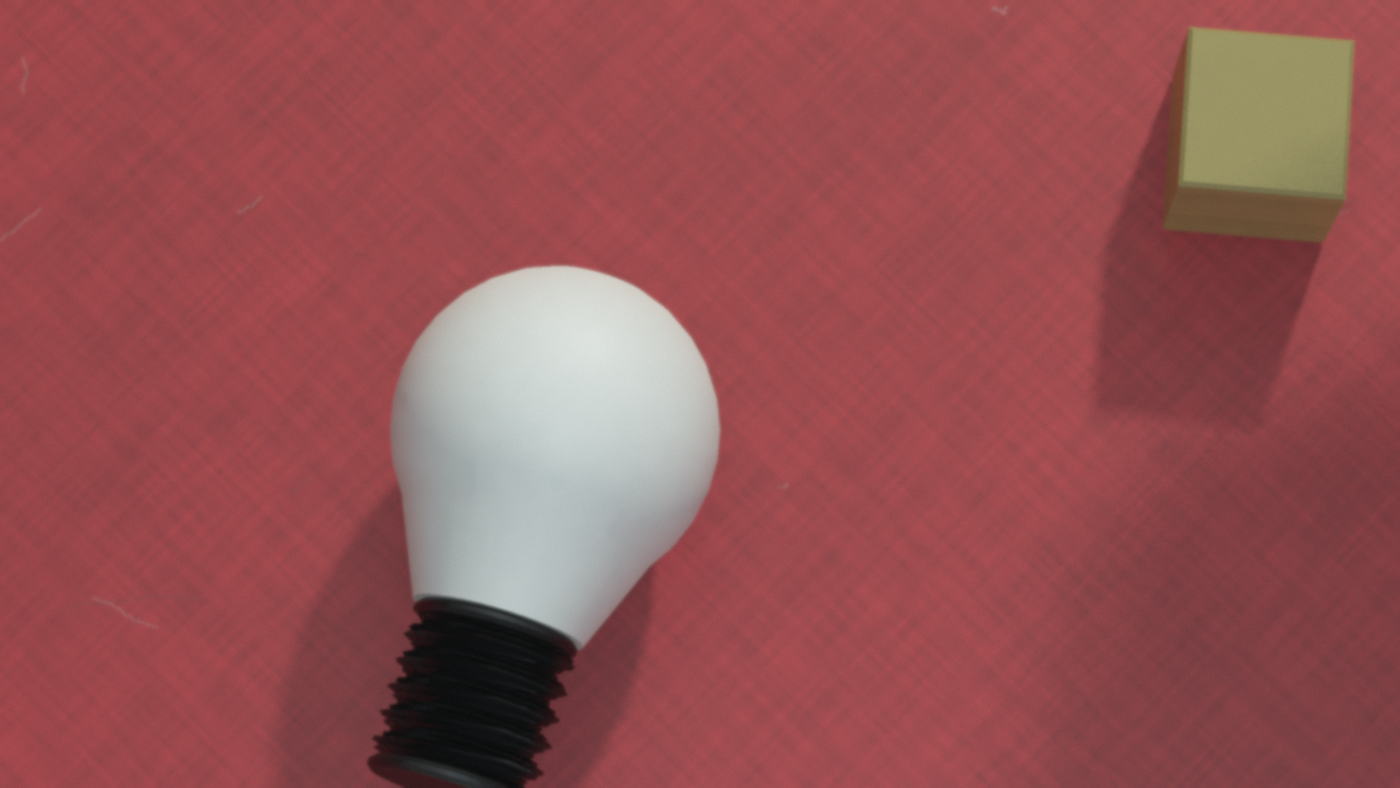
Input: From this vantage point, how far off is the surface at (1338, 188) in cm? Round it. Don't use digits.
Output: Sixty-five centimetres
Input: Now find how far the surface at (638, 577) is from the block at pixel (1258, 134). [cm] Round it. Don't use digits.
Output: Twelve centimetres
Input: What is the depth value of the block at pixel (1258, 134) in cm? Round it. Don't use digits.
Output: Sixty-six centimetres
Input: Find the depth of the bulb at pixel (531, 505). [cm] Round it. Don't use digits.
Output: Sixty-two centimetres
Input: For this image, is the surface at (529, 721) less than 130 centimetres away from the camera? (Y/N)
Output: Y
